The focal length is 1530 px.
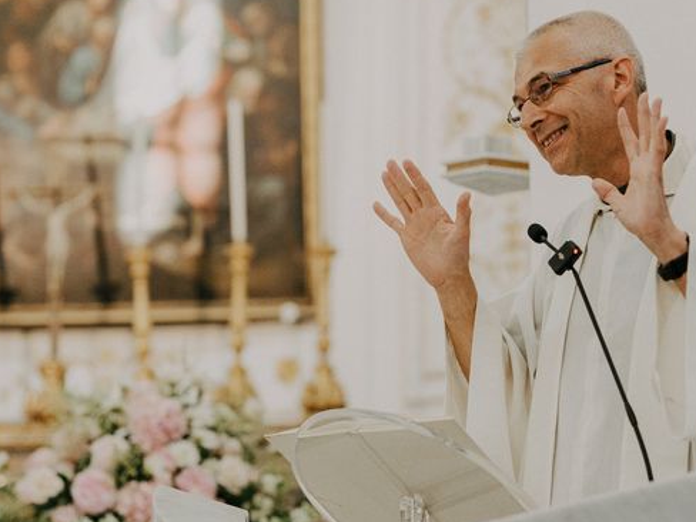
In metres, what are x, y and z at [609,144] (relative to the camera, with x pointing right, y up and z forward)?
(0.58, 0.26, 3.40)

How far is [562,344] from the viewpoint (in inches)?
136

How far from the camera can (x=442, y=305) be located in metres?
3.54

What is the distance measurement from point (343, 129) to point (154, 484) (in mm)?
3280

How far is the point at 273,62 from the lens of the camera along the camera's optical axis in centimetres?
763

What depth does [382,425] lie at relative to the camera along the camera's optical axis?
8.58 ft

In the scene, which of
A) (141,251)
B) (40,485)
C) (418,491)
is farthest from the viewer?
(141,251)

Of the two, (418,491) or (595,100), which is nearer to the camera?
(418,491)

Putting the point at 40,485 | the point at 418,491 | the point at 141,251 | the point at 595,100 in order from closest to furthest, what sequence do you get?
the point at 418,491 < the point at 595,100 < the point at 40,485 < the point at 141,251

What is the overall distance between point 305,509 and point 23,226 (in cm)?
336

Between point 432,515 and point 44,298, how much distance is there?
5.09 m

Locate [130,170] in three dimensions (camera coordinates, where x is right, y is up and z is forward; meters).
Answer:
(-1.08, 0.45, 7.65)

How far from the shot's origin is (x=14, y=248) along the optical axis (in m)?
7.66

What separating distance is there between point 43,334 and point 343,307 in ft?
4.91

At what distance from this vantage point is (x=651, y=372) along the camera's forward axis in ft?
10.4

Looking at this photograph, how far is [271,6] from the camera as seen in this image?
25.1 ft

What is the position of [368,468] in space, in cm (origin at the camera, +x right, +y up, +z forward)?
(4, -37, 276)

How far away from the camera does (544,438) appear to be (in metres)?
3.40

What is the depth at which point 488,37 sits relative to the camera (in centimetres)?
715

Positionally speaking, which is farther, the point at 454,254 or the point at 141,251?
the point at 141,251

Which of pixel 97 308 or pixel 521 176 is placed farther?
pixel 97 308

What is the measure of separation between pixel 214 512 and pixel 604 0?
2873 millimetres

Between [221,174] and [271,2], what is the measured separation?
903 millimetres
